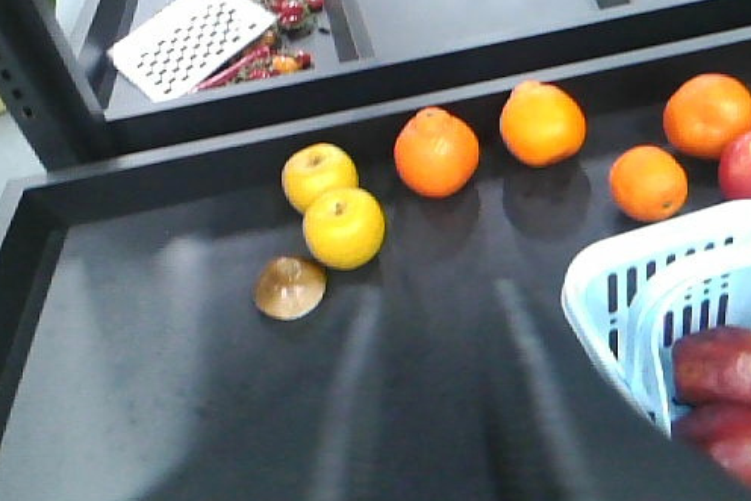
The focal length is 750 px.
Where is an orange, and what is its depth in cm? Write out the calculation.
Pixel: (712, 109)
Endpoints: (676, 147), (741, 82)
Span in pixels = √((741 - 676)² + (147 - 82)²) = 92 px
Physical span ≈ 9.4 cm
Depth = focal length × physical span / span in pixels = 750 × 9.4 / 92 = 76.6 cm
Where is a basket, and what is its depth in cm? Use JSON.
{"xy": [707, 276], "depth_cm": 42.3}
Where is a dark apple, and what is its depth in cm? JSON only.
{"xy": [732, 432], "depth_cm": 51.5}
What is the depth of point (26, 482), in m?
0.63
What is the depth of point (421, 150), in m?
0.79
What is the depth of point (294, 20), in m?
1.15
